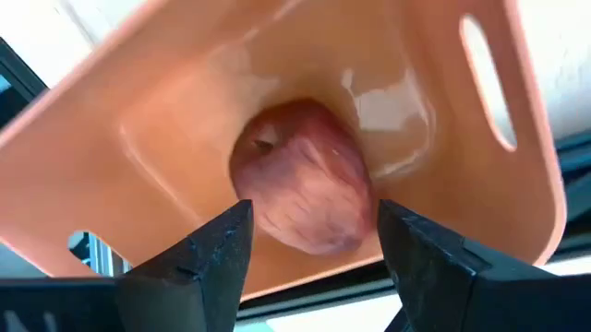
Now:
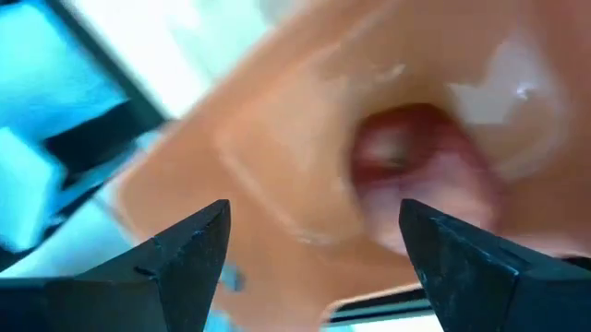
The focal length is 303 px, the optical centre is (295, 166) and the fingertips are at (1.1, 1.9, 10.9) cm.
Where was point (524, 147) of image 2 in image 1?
[405, 155]
